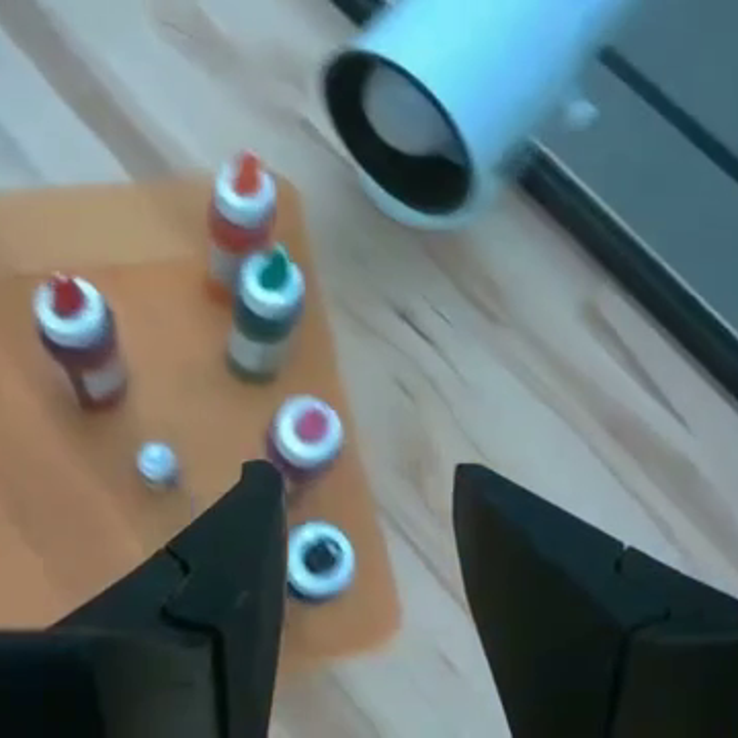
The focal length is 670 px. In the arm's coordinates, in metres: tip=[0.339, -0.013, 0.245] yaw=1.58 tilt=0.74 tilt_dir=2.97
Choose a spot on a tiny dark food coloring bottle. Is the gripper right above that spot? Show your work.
Tiny dark food coloring bottle: at (320, 554)
Where the gripper would land: (248, 589)
Error right in the image: about 0.022 m
Error up in the image: about 0.009 m
Image right, in the arm's axes = (cos(yaw), sin(yaw)) = (cos(1.58), sin(1.58)) = (-0.009, 1.000)
Image up, in the arm's axes = (-sin(yaw), cos(yaw)) = (-1.000, -0.009)
Move = error right * image right + error up * image up = 0.022 * (-0.009, 1.000) + 0.009 * (-1.000, -0.009) = (-0.009, 0.022) m
Goal = tip + move = (0.339, -0.013) + (-0.009, 0.022) = (0.330, 0.009) m
Length of the move = sqrt((-0.009)^2 + 0.022^2) = 0.024 m
Lined up (within 0.02 m)? 0.024 >= 0.02, so no
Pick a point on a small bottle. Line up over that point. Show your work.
Small bottle: at (74, 316)
Where the gripper would land: (248, 589)
Error right in the image: about -0.087 m
Error up in the image: about 0.106 m
Image right, in the arm's axes = (cos(yaw), sin(yaw)) = (cos(1.58), sin(1.58)) = (-0.009, 1.000)
Image up, in the arm's axes = (-sin(yaw), cos(yaw)) = (-1.000, -0.009)
Move = error right * image right + error up * image up = -0.087 * (-0.009, 1.000) + 0.106 * (-1.000, -0.009) = (-0.105, -0.088) m
Goal = tip + move = (0.339, -0.013) + (-0.105, -0.088) = (0.234, -0.101) m
Length of the move = sqrt((-0.105)^2 + (-0.088)^2) = 0.137 m
Lined up before moving (within 0.02 m)? 0.137 >= 0.02, so no
